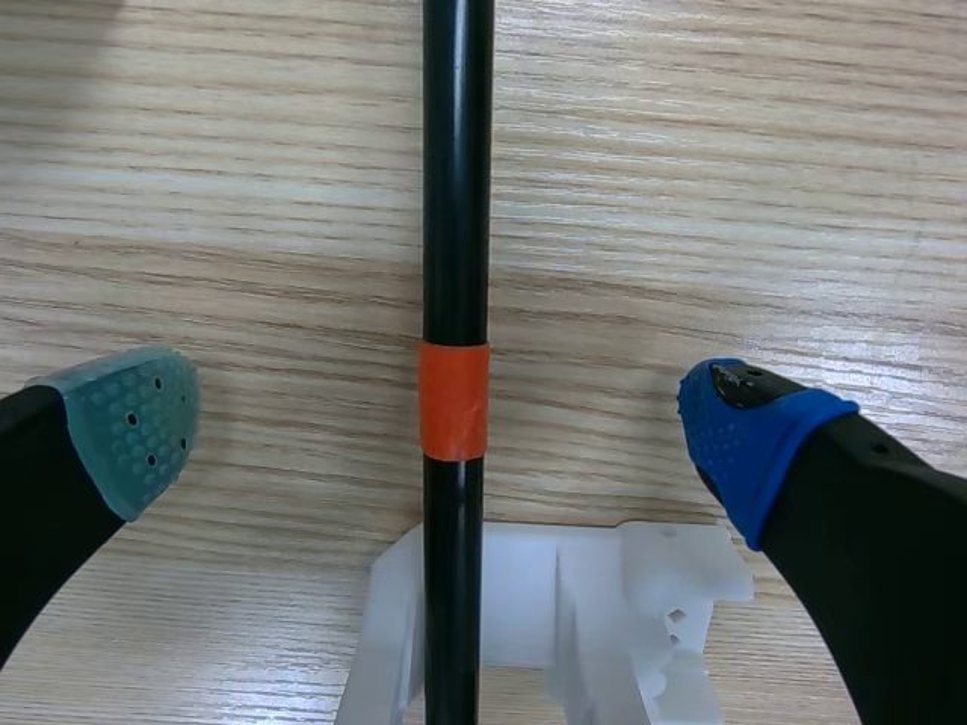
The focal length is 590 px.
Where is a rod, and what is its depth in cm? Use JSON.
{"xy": [457, 227], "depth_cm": 8.5}
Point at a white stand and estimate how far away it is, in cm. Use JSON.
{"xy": [605, 606], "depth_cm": 12.0}
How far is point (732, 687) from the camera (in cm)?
16.4
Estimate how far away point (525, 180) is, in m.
0.121
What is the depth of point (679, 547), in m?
0.138
